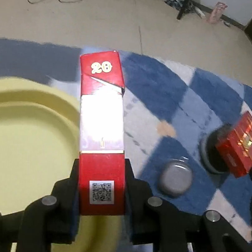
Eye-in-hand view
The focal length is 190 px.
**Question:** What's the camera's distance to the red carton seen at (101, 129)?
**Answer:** 10.3 cm

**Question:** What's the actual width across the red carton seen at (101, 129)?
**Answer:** 2.3 cm

